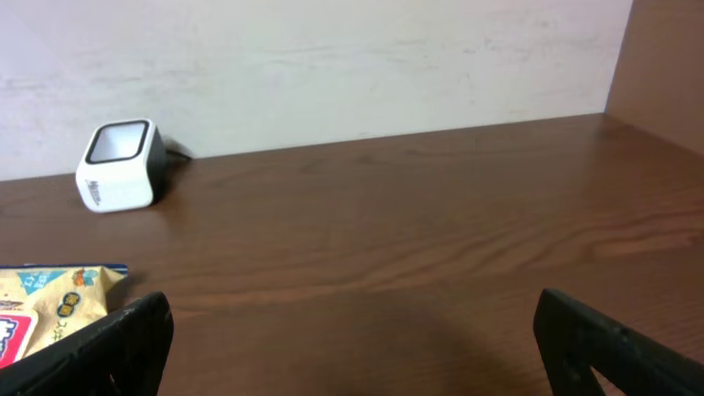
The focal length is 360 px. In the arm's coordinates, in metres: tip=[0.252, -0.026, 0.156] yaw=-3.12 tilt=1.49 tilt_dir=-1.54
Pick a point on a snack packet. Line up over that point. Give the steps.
Snack packet: at (52, 295)
Spot straight below the gripper: below the picture
Gap right in the picture ~ -0.248 m
Gap up in the picture ~ 0.137 m
Picture right, in the arm's axes = (cos(yaw), sin(yaw)) = (cos(-3.12), sin(-3.12)) = (-1.000, -0.022)
Picture up, in the arm's axes = (-sin(yaw), cos(yaw)) = (0.022, -1.000)
Move = gap right * picture right + gap up * picture up = -0.248 * (-1.000, -0.022) + 0.137 * (0.022, -1.000) = (0.251, -0.132) m
Target = tip + move = (0.252, -0.026) + (0.251, -0.132) = (0.503, -0.158) m
Length of the move = sqrt(0.251**2 + (-0.132)**2) = 0.284 m
Lined up before moving (within 0.02 m)? 0.284 >= 0.02, so no
